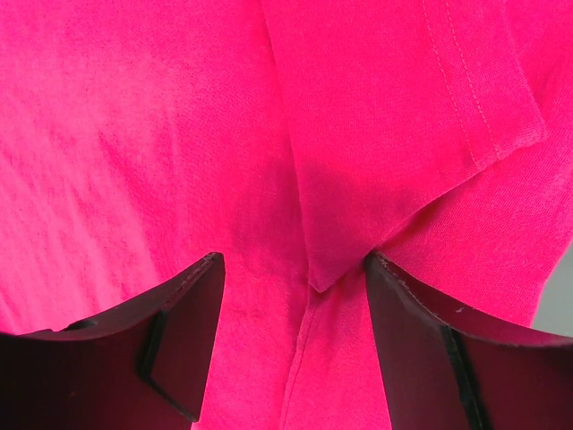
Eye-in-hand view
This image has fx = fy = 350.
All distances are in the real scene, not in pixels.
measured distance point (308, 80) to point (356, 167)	3.9 centimetres
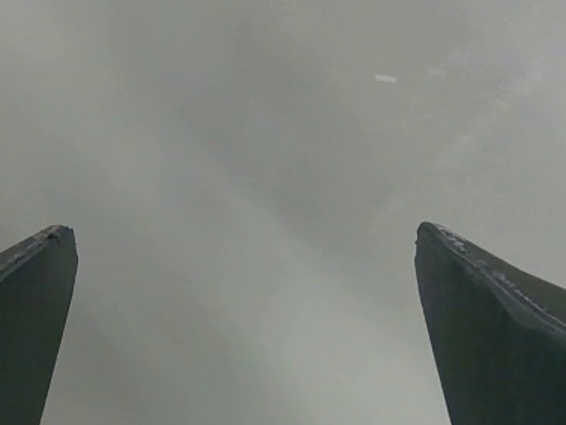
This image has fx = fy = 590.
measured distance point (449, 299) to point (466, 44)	15.0 centimetres
